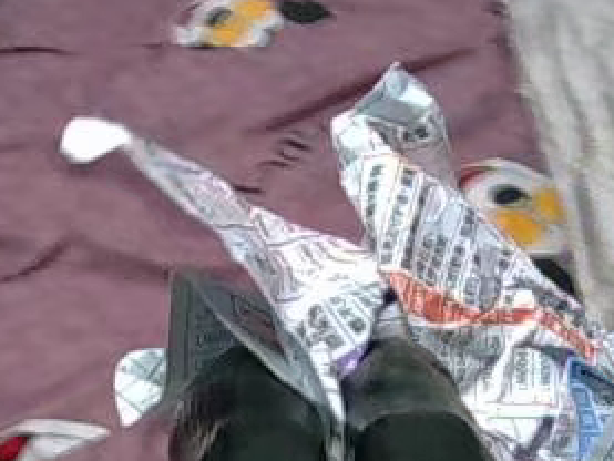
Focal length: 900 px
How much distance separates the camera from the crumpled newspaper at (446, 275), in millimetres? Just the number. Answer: 120
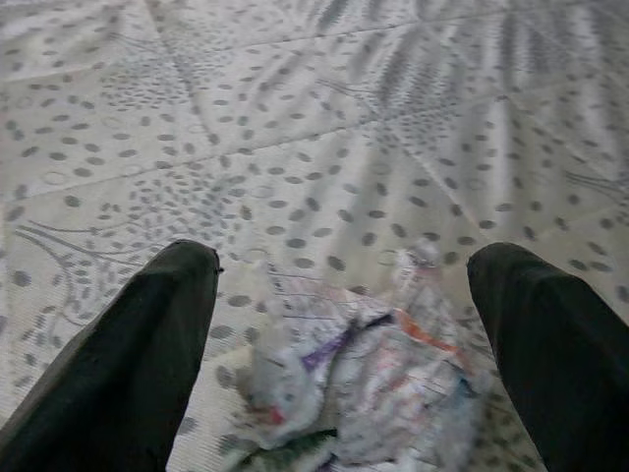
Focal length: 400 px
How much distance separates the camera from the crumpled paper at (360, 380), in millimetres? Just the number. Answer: 121
